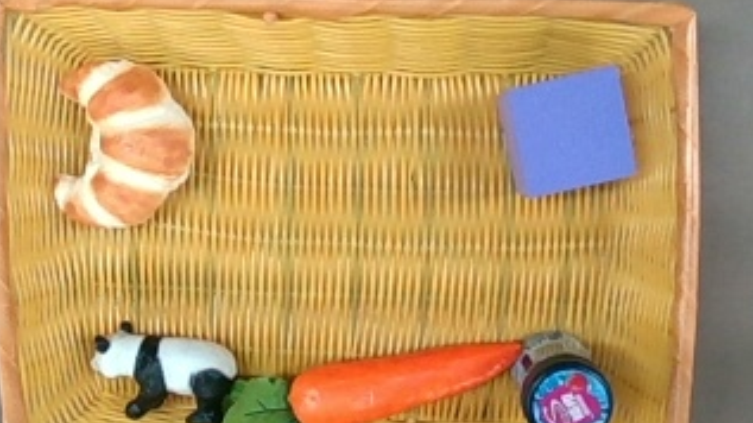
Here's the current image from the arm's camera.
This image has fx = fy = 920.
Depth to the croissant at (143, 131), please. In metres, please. 0.525 metres from the camera.
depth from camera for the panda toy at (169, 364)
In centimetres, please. Somewhere near 55.7 centimetres.
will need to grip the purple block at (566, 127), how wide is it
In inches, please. Roughly 2.6 inches.
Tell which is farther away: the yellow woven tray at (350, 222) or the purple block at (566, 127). The more distant is the yellow woven tray.
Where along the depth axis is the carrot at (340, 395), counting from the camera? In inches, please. Close to 21.8 inches.
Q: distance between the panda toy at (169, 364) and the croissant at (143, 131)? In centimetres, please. About 14.0 centimetres, straight-line.
